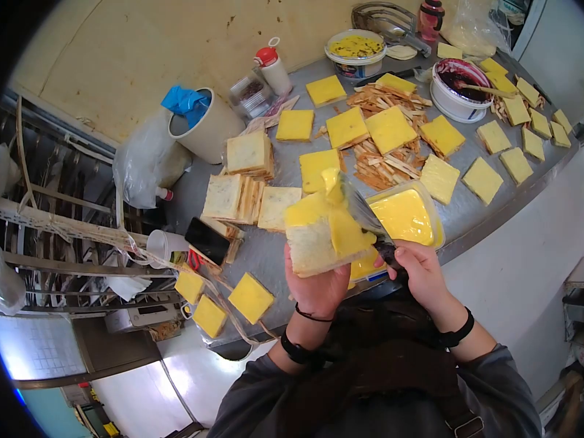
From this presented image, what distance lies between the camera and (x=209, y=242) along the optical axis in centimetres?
98.9

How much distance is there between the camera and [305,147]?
64.5 cm

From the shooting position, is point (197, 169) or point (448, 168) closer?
point (448, 168)

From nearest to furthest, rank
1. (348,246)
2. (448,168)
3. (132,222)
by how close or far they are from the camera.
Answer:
(348,246) → (448,168) → (132,222)

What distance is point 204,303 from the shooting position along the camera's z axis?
631 millimetres

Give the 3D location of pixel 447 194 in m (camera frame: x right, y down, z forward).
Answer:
(0.394, -0.066, 0.471)

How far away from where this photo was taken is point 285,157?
0.657 meters

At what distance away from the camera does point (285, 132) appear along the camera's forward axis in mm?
623

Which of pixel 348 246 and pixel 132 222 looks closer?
pixel 348 246

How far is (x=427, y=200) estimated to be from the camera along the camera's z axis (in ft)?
1.467

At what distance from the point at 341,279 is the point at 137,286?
72.6 centimetres

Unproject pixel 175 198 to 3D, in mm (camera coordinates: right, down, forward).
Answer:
(-447, -81, 775)

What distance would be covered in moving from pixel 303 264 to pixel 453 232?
0.435 metres

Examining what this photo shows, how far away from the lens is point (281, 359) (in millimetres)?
321

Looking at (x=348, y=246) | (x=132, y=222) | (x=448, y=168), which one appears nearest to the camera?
(x=348, y=246)

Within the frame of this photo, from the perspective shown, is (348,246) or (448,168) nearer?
(348,246)

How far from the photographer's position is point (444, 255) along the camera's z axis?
1.513ft

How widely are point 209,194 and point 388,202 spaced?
0.447 meters

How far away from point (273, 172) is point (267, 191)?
0.105 m

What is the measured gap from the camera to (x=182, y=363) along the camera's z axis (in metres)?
1.515

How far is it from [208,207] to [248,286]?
9.29 inches

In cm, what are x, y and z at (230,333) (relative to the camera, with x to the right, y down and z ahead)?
(-19.4, 34.3, 60.4)

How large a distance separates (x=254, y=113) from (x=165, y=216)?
0.512 meters
